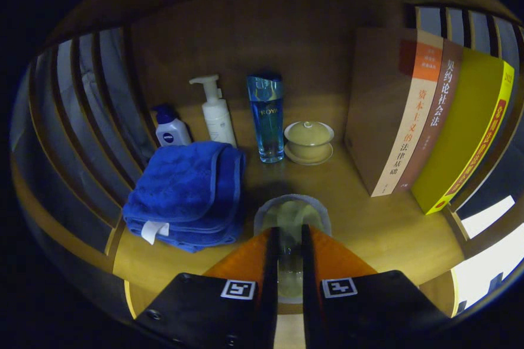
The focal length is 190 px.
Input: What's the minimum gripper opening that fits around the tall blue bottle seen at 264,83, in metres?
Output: I'd estimate 0.048 metres.
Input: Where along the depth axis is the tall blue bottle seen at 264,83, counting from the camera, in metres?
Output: About 0.258 metres.
